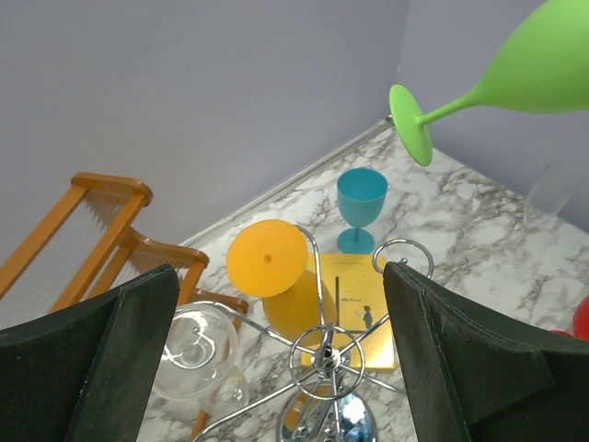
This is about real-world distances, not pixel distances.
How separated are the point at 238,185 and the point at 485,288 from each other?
526 mm

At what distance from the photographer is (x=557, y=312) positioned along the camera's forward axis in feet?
2.021

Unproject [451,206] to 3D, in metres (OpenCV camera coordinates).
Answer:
(0.332, -0.041, 0.779)

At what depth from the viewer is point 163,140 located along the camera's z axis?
0.602 metres

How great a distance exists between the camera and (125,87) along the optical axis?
1.684 feet

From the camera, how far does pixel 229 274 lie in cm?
31.7

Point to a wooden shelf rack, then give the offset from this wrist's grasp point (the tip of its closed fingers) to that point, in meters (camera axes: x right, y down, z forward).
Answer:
(103, 188), offset (-0.234, -0.065, 0.296)

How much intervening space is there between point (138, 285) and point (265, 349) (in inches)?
20.79

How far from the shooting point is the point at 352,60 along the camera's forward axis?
2.584 feet

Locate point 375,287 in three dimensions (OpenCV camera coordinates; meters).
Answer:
(0.141, 0.112, 0.651)

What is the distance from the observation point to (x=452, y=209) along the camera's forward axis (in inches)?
30.50

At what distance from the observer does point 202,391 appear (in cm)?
24.8

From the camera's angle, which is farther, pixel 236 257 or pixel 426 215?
pixel 426 215

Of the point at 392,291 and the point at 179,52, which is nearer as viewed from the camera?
the point at 392,291

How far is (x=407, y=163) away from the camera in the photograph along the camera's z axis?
0.875 m

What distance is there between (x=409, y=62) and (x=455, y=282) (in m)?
0.548

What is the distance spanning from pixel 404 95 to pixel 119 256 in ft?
1.511

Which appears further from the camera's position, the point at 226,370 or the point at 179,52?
the point at 179,52
